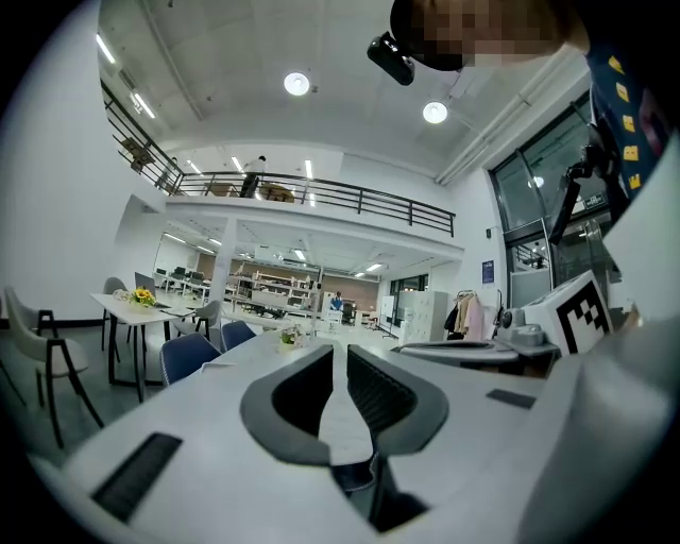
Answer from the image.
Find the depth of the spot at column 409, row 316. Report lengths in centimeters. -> 500.3 centimeters
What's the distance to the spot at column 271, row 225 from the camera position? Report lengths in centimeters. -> 323.9 centimeters
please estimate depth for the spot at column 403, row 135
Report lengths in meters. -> 3.486 meters
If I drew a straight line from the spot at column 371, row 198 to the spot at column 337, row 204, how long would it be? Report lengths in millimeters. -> 866 millimeters
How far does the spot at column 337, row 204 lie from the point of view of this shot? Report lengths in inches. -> 135.5 inches
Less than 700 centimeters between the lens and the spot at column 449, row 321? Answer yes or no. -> yes
